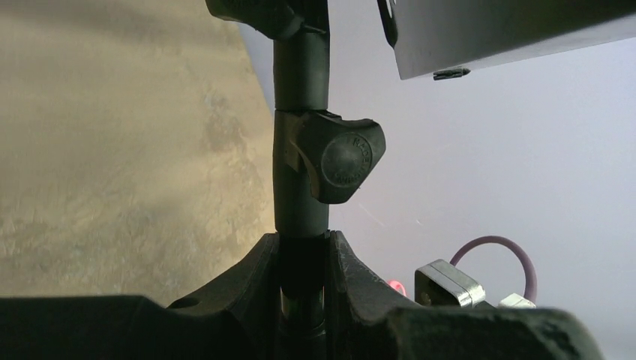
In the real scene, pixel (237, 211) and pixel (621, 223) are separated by 21.4 in, point to point.
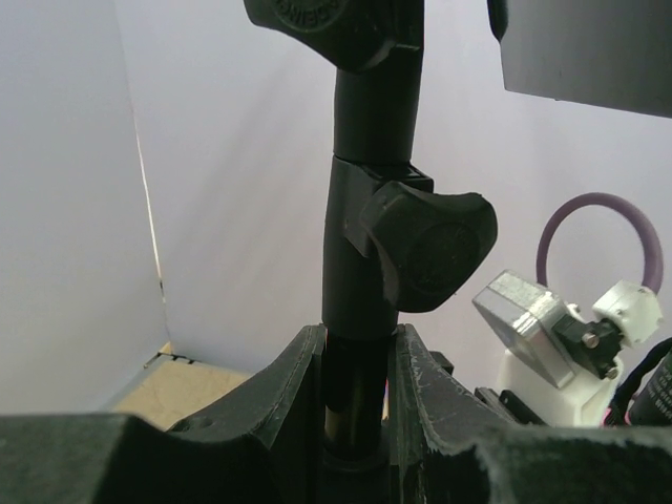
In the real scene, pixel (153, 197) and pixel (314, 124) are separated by 11.1 in, point to point.
